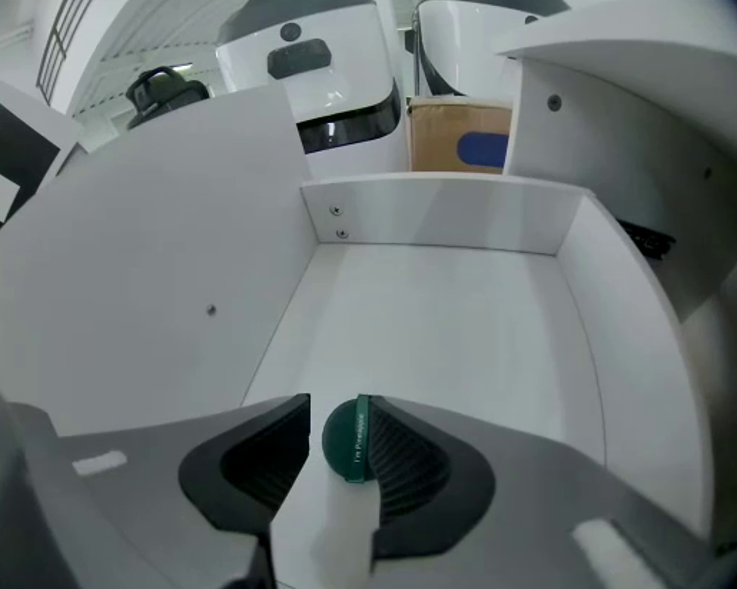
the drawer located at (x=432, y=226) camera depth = 21.9 cm
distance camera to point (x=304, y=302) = 21.3 cm
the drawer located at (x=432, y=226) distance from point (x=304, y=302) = 15.6 cm
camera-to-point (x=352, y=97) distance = 46.9 cm
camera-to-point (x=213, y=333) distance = 12.1 cm
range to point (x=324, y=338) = 18.7 cm
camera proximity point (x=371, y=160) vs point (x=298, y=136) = Point (x=298, y=136)
